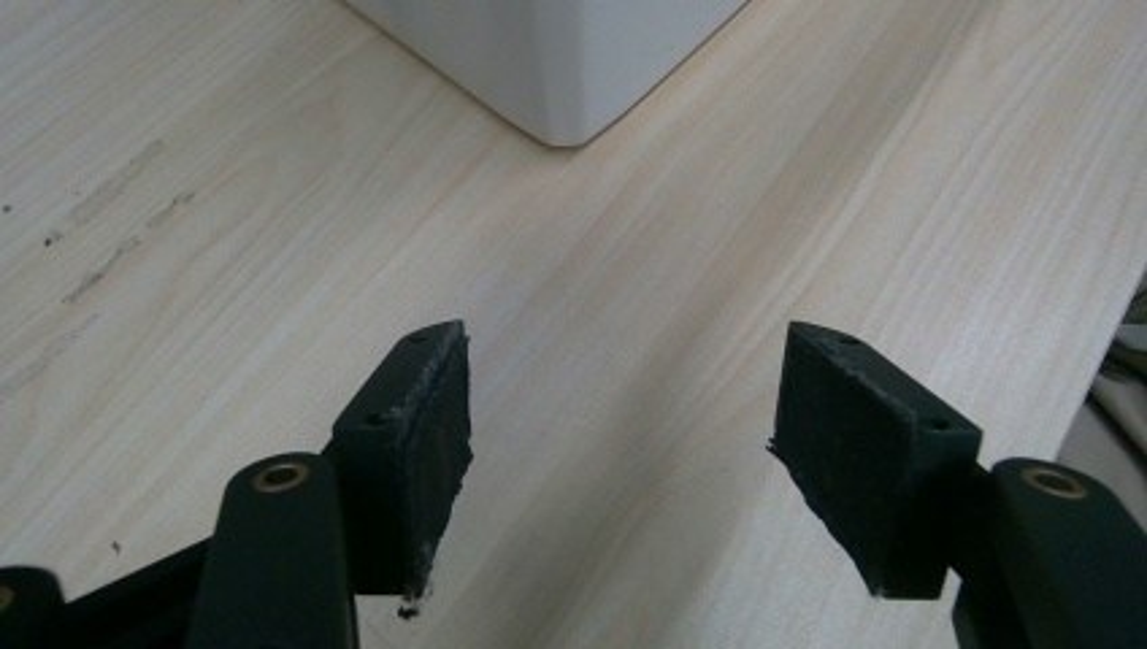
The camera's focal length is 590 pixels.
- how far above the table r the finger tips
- 5.7 cm.
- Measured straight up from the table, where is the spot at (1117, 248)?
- 0.0 cm.
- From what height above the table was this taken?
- 16.5 cm.
